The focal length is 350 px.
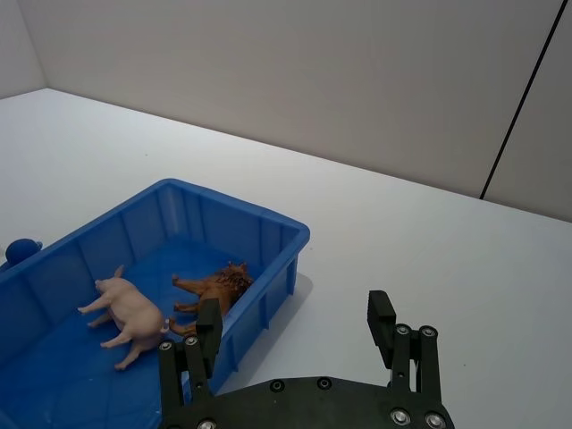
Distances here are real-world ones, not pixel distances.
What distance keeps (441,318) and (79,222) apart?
0.43 metres

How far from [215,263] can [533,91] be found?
425mm

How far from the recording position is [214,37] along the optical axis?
1.900 ft

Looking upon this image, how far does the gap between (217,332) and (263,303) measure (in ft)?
0.43

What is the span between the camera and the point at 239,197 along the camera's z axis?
494 millimetres

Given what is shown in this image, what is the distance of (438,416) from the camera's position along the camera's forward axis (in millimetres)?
101

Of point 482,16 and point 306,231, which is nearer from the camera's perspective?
point 306,231

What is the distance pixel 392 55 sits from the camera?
1.545ft

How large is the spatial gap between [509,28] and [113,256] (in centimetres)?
49.9

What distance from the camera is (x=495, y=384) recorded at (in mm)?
282

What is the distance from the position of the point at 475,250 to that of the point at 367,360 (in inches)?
8.39

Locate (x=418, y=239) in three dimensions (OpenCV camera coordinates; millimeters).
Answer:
(165, 29, 430)

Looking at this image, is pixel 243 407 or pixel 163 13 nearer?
pixel 243 407

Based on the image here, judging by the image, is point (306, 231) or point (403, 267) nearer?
point (306, 231)

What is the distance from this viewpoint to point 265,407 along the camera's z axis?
0.10 m

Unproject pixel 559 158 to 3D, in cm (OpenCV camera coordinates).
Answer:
(34.8, -7.1, 44.2)

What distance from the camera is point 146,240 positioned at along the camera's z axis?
375 mm

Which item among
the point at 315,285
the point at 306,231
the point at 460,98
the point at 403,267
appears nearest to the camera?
the point at 306,231

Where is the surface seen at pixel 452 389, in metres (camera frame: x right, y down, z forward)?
(0.134, 0.139, 0.278)

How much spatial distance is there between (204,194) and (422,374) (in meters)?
0.28

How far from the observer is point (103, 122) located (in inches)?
26.81

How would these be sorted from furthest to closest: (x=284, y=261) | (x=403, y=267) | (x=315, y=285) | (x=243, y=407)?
(x=403, y=267), (x=315, y=285), (x=284, y=261), (x=243, y=407)

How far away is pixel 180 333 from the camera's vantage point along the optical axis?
30.0cm
